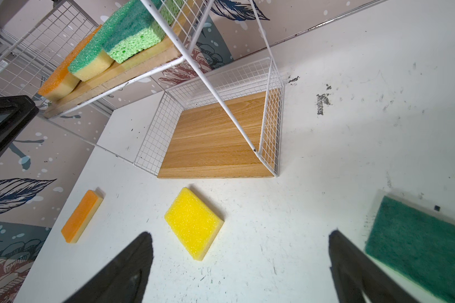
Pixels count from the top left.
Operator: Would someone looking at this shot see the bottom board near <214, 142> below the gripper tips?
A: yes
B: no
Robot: B
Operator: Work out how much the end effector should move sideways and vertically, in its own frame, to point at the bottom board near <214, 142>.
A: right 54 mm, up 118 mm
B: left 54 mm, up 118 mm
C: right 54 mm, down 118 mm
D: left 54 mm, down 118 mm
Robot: D
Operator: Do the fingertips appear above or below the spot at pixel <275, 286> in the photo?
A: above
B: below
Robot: A
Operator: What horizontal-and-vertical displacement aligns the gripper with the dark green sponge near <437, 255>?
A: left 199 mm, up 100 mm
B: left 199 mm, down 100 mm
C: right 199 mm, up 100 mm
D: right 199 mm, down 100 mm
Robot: D
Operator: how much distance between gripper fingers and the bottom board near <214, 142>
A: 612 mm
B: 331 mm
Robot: B
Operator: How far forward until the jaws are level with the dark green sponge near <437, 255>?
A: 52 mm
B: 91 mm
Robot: A
